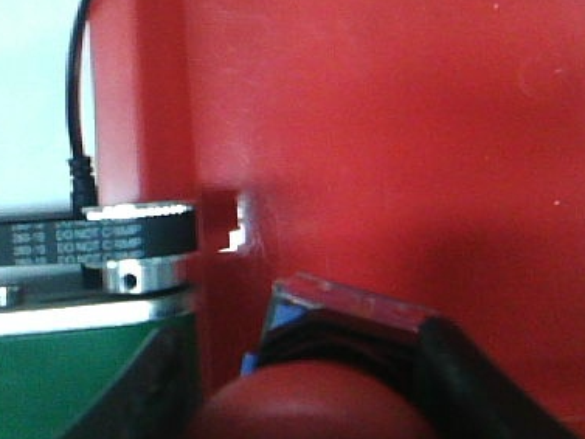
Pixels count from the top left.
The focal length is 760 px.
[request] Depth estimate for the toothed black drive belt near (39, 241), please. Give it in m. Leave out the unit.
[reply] 0.184
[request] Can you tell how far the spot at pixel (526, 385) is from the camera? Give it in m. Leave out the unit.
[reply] 0.244
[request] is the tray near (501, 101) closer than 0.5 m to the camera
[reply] Yes
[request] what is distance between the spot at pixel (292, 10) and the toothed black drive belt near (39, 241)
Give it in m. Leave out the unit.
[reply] 0.115
